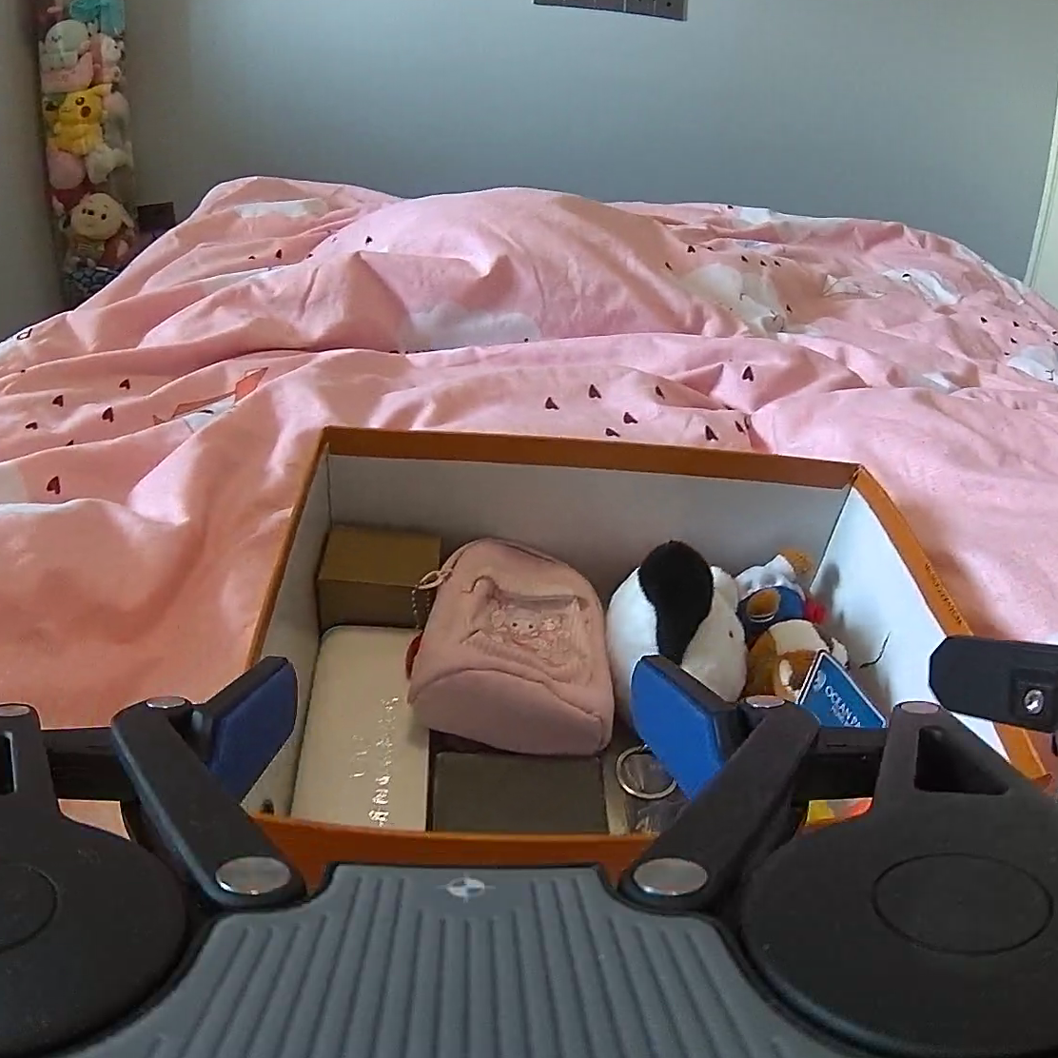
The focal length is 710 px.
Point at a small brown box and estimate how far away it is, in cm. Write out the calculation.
Location: (376, 573)
Edges: (376, 626), (380, 526)
Span in pixels = √((380 − 376)² + (626 − 526)²) = 100 px
True span ≈ 5.2 cm
Depth = focal length × true span ÷ span in pixels = 710 × 5.2 ÷ 100 = 36.9 cm
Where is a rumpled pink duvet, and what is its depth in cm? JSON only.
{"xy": [557, 320], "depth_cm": 67.6}
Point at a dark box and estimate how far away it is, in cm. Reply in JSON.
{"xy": [519, 792], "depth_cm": 27.9}
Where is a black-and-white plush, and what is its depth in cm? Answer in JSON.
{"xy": [671, 606], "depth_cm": 29.6}
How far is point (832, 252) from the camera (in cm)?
109.7
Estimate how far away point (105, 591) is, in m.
0.326
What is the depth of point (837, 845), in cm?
5.9
